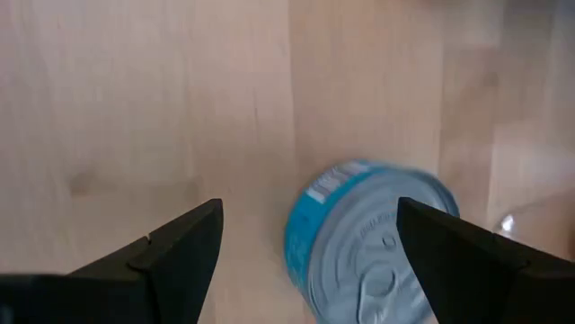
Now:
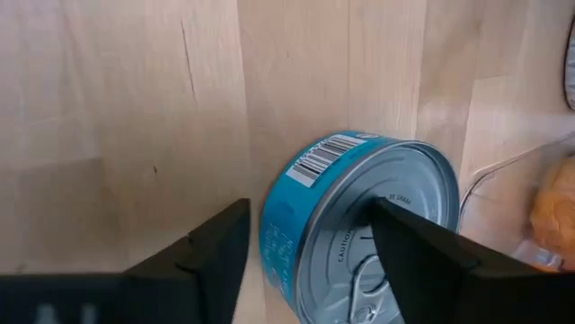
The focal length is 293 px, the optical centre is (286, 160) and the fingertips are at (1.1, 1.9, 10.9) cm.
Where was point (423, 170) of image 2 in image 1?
[426, 195]
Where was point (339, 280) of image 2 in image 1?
[347, 282]
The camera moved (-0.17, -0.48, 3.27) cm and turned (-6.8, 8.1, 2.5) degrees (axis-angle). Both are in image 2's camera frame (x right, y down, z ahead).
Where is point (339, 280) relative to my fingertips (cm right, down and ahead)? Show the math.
Same point in image 1: (347, 282)
Lens distortion: small
Without the rotation = (347, 282) rotated by (6.8, -8.1, -2.5) degrees = (307, 239)
Parallax in y = 239 - 280 = -41 px
Pixels from centre = 239 - 160 = 79 px
Depth = (focal length × move down - pixels from centre × move ahead) / parallax = (293 × (-0.48) - 79 × 3.27) / (-41) = (-140.64 - 258.33) / (-41) = -398.97 / (-41) = 9.7 cm
Right of the camera = (x - centre x) × depth / focal length = (339 - 286) × 9.7 / 293 = 1.8 cm
Down from the camera = (y - centre y) × depth / focal length = (280 - 160) × 9.7 / 293 = 4.0 cm
From the fingertips = (right, down, depth) - fingertips = (1.8, 4.0, 9.7) - (1.1, 1.9, 10.9) = (0.7, 2.1, -1.2) cm
Between the fingers? maybe
